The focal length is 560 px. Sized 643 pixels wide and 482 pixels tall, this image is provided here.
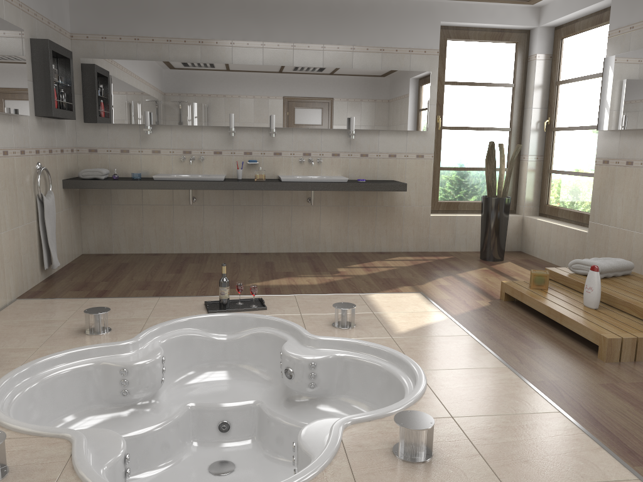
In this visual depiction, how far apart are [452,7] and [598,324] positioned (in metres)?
3.82

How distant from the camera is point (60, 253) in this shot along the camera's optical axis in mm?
4972

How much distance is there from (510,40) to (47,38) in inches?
180

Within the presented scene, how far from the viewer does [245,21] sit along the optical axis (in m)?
5.47

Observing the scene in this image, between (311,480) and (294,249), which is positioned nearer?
(311,480)

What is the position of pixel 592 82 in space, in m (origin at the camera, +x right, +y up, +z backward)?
(2.56, 1.50, -5.27)

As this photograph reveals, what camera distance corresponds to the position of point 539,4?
5.70m

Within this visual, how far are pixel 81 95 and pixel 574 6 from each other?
4770mm

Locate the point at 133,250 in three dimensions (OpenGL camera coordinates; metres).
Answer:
(-1.93, -0.09, -5.70)

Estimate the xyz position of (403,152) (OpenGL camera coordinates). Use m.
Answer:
(0.87, 0.94, -5.90)

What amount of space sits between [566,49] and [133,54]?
434cm

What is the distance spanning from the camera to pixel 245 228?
19.1 ft

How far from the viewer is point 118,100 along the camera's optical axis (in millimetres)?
5362

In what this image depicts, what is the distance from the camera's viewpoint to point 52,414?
2.86 m

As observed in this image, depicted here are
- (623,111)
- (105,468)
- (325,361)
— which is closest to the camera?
(105,468)

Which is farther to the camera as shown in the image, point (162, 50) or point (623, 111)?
point (162, 50)

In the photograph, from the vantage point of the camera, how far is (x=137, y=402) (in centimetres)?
314

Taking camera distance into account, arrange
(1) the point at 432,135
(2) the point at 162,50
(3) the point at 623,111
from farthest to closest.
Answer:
(1) the point at 432,135 → (2) the point at 162,50 → (3) the point at 623,111

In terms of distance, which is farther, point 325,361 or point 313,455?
point 325,361

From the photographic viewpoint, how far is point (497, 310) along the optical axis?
3934 millimetres

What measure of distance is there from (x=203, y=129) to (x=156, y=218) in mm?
1029

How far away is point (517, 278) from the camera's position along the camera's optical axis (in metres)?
4.92

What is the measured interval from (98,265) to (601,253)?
177 inches
